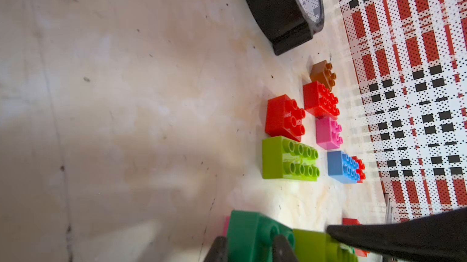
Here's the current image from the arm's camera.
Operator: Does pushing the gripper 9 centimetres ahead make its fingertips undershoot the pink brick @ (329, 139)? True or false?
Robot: True
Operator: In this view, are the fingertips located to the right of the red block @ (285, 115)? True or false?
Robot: False
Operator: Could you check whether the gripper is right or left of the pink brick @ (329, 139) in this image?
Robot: Left
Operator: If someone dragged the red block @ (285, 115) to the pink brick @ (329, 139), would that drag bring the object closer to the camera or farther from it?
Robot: Farther
